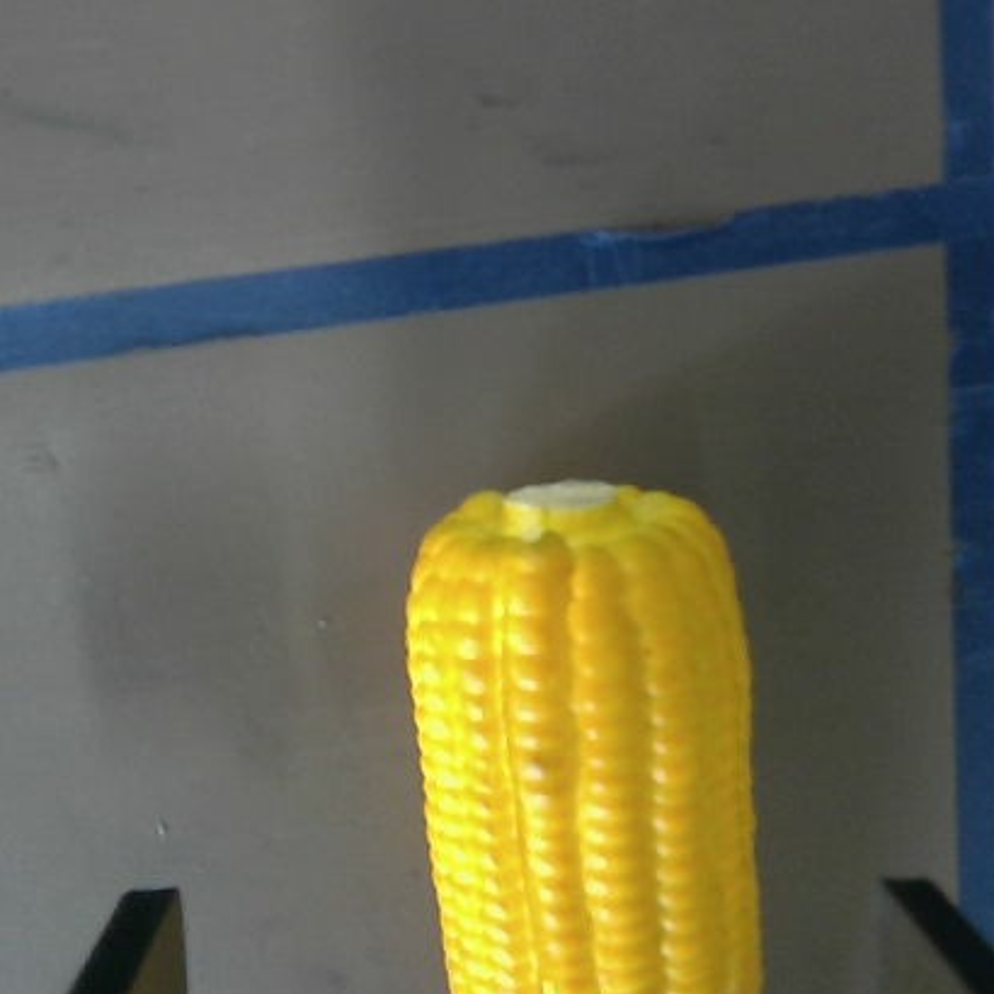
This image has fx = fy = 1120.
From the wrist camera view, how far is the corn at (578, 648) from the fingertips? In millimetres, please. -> 42
